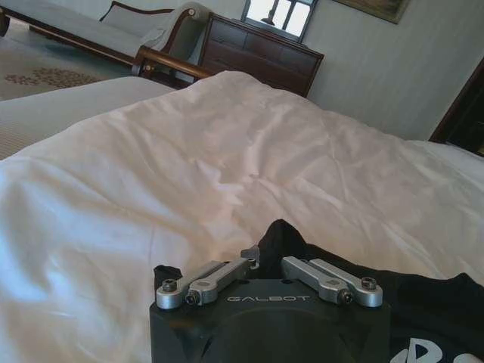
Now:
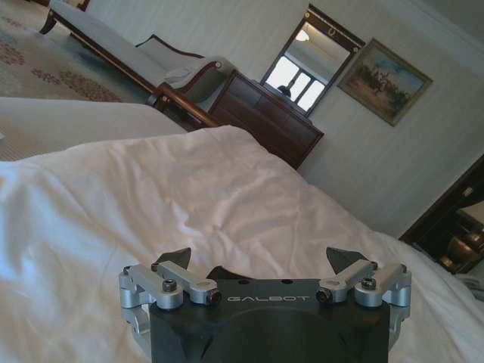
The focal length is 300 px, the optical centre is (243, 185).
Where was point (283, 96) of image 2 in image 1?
[270, 27]
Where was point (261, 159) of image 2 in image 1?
[270, 97]
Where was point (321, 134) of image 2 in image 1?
[321, 57]
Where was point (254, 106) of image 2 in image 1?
[242, 47]
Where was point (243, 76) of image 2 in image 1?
[222, 17]
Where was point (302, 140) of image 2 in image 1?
[302, 68]
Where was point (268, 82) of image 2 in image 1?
[249, 16]
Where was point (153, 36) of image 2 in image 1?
[113, 3]
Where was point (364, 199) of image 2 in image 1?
[381, 112]
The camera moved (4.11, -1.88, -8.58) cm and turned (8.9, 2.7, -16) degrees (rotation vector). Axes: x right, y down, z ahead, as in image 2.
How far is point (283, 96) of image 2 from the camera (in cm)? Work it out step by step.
Same point in image 1: (270, 27)
Lens distortion: small
With the camera's turn undone = (270, 27) rotated by (-8.9, -2.7, 16) degrees = (288, 93)
Shift in x = 288 - 283 = 5 px, too small to triangulate
Depth ~ 343.4 cm
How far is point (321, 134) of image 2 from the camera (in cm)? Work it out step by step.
Same point in image 1: (321, 57)
Lens distortion: small
With the camera's turn undone = (321, 57) rotated by (-8.9, -2.7, 16) degrees = (327, 132)
Shift in x = 327 - 321 = 6 px, too small to triangulate
Depth ~ 304.7 cm
